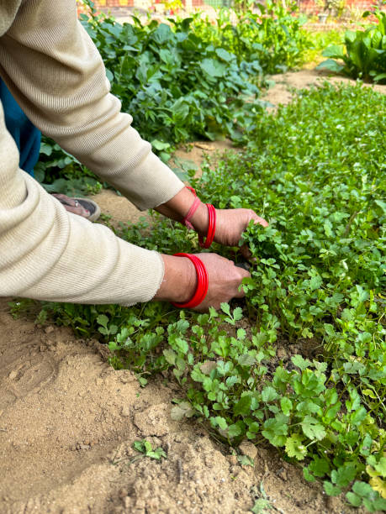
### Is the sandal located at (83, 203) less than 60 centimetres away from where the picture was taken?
no

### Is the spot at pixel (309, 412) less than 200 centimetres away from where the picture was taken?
yes

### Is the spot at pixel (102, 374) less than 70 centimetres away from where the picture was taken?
no

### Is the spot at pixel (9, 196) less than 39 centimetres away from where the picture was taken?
no

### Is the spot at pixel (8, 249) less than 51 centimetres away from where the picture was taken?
no

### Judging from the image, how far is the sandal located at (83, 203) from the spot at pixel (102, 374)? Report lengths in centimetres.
44.9 centimetres

